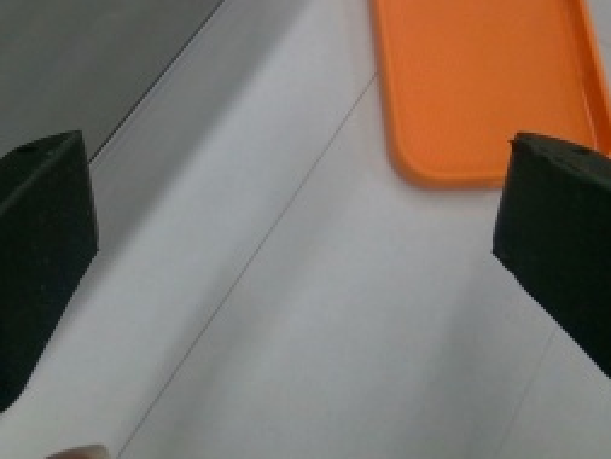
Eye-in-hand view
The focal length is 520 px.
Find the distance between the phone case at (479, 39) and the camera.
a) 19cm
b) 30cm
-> a) 19cm
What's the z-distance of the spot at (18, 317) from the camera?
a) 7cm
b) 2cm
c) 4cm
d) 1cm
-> a) 7cm
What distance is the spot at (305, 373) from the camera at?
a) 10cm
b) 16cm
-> b) 16cm
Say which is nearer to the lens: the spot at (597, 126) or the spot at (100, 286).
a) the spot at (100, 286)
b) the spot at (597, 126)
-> a) the spot at (100, 286)
